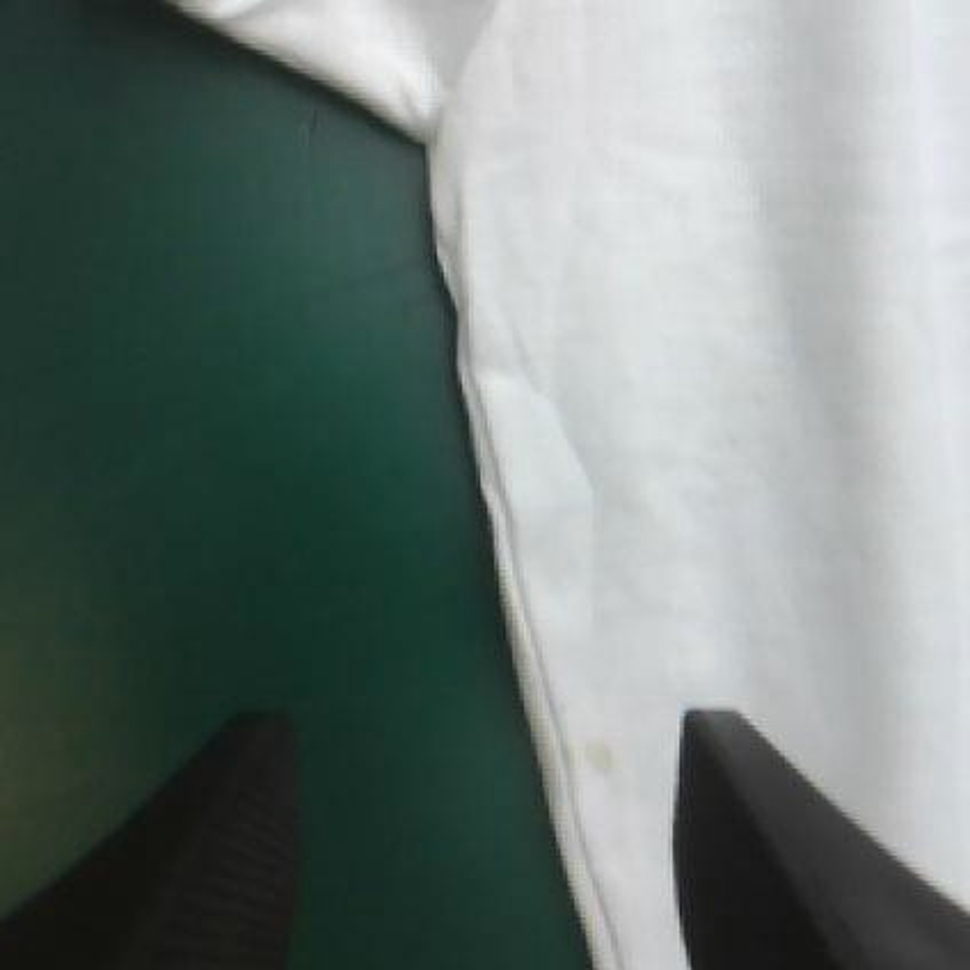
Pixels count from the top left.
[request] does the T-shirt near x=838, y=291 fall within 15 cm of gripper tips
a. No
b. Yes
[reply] b.
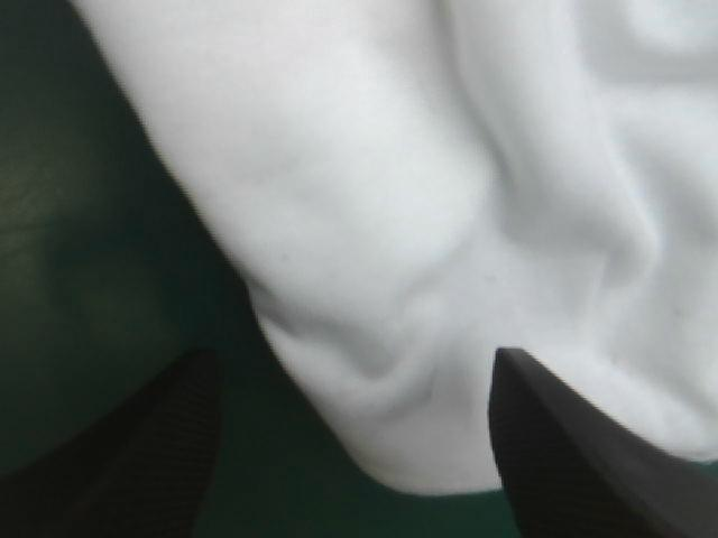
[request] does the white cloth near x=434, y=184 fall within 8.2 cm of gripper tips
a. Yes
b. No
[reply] a.
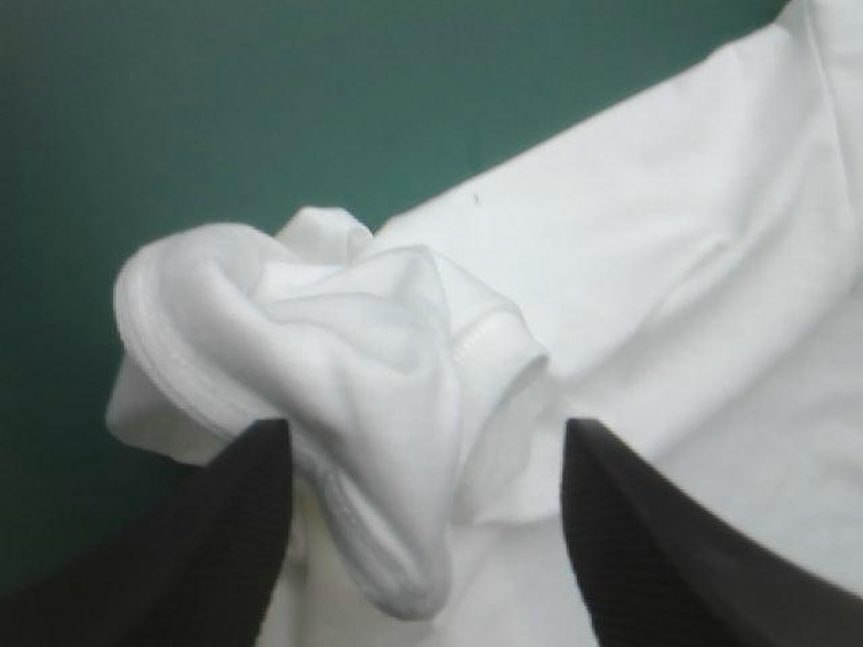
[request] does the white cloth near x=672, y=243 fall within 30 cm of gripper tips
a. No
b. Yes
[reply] b.
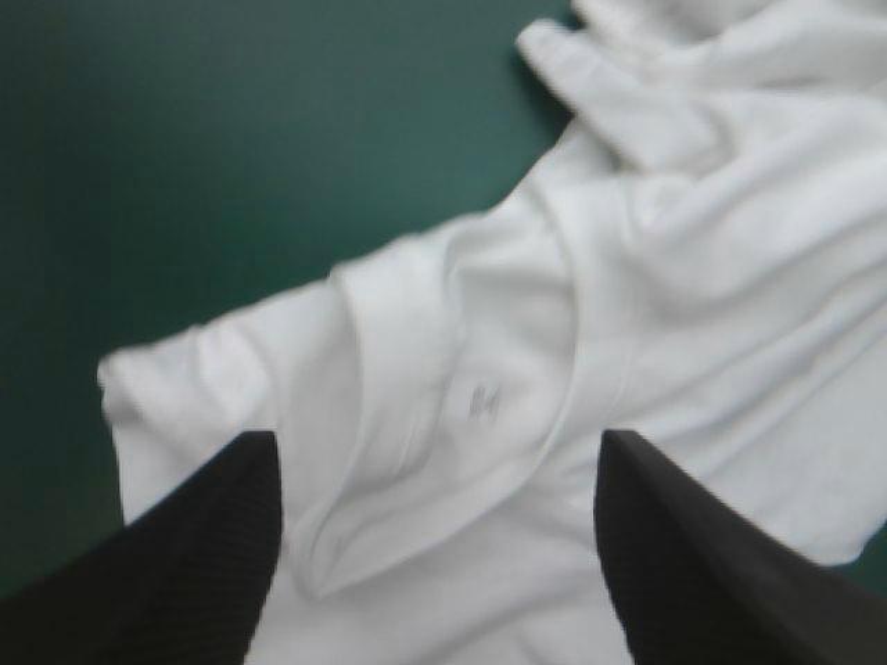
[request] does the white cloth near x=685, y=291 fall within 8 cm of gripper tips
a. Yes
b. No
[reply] b.
